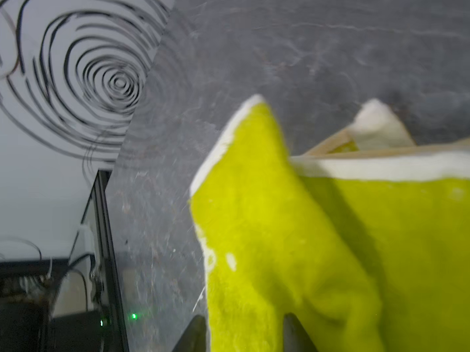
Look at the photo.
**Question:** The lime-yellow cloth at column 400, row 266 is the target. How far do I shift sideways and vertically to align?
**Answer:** 5.9 cm to the right, then 2.7 cm up

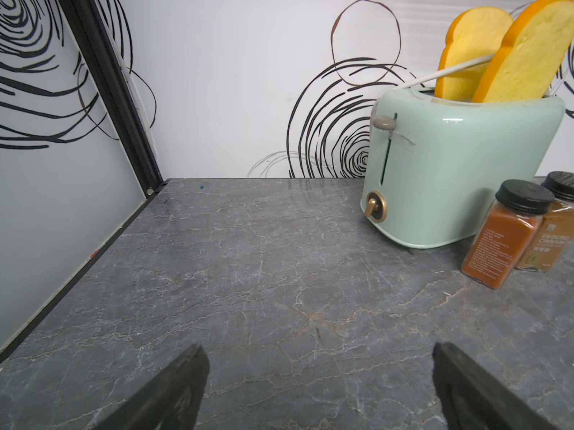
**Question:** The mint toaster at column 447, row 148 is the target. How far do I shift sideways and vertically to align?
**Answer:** 12.1 cm to the right, then 4.0 cm up

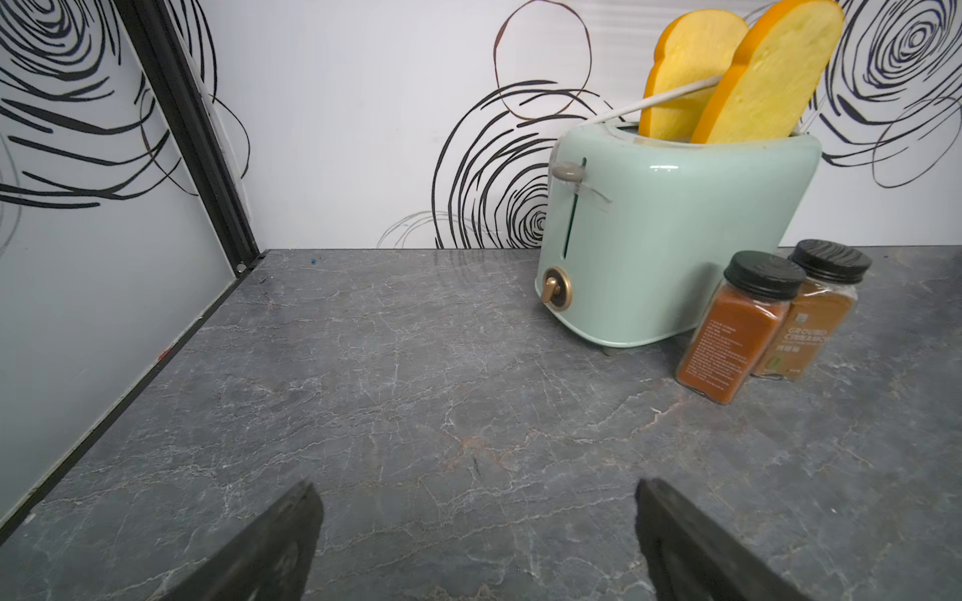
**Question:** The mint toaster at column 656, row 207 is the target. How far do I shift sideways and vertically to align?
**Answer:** 12.1 cm to the right, then 4.0 cm up

